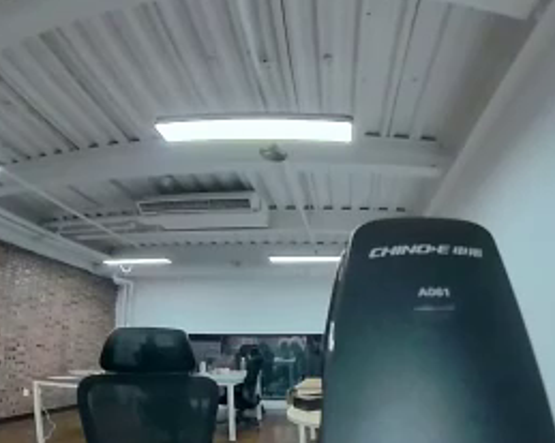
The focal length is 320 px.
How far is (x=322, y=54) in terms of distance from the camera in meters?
2.162

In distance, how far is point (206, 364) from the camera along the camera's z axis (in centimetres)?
447.1

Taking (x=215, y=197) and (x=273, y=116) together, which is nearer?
(x=273, y=116)

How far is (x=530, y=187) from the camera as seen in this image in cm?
133.0

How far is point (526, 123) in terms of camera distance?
4.597 feet

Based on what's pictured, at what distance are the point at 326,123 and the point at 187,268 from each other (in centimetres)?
369.8

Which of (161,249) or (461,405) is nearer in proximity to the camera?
(461,405)

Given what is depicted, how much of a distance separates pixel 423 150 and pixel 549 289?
1.923 m

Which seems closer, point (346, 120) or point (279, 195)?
point (346, 120)

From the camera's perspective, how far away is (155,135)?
3.294 metres

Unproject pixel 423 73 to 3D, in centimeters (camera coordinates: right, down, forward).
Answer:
(91.4, -108.3, 209.9)

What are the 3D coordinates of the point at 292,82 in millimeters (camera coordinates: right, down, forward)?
(61, -1006, 2442)

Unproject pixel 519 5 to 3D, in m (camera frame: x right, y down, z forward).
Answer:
(0.952, -1.084, 1.128)

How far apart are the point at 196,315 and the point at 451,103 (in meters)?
4.246

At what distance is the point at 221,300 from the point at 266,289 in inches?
26.42

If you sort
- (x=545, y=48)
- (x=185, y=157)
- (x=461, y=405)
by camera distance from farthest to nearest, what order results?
1. (x=185, y=157)
2. (x=545, y=48)
3. (x=461, y=405)

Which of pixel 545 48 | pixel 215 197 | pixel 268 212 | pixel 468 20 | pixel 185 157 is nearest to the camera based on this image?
pixel 545 48

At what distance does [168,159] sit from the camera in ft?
10.599

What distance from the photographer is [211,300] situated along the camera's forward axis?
488.2 centimetres

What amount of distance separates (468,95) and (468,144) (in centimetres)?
37.8

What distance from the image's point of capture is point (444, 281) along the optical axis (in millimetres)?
90

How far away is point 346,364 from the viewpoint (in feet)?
0.288

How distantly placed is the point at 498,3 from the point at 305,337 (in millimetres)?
4254
